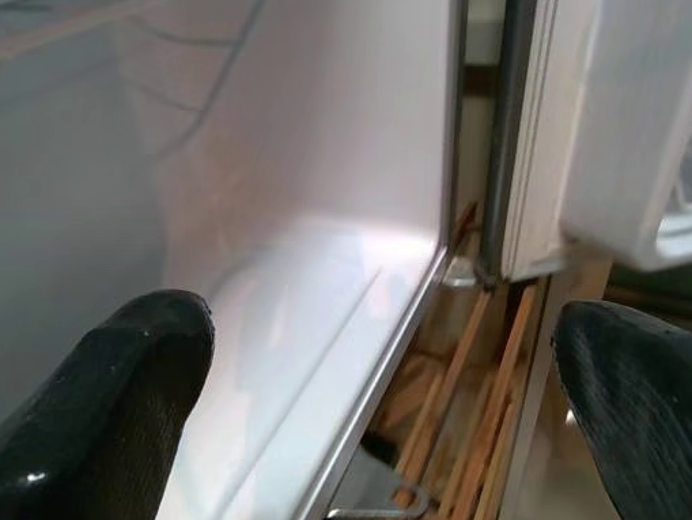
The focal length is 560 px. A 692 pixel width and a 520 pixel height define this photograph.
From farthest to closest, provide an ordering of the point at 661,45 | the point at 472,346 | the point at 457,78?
the point at 472,346
the point at 457,78
the point at 661,45

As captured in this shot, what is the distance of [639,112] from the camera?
0.935 ft

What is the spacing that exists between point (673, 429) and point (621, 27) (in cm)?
27.0

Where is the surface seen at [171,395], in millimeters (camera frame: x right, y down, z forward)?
(-25, 19, 79)

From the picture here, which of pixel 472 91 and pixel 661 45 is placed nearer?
pixel 661 45

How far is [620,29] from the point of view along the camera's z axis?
27.9 centimetres

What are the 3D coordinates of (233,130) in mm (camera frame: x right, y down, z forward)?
(-84, -97, 411)

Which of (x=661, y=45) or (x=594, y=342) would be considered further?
(x=661, y=45)

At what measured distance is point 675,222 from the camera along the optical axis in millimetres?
322

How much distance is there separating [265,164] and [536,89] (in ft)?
0.657

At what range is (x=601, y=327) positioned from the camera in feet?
0.280

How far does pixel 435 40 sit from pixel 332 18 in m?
0.065

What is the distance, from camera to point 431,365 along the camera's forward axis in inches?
15.34

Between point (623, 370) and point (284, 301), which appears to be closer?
point (623, 370)

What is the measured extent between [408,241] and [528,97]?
12.8 cm

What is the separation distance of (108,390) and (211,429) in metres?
0.241

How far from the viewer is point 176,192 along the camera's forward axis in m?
0.417

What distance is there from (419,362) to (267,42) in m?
0.241

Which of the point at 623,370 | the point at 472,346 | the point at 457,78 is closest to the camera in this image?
the point at 623,370

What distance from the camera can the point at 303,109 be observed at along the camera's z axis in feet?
1.241

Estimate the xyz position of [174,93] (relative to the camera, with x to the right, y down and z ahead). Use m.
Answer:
(-0.122, -0.119, 0.393)

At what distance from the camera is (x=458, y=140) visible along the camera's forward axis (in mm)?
353

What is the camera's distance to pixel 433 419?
33.2 cm
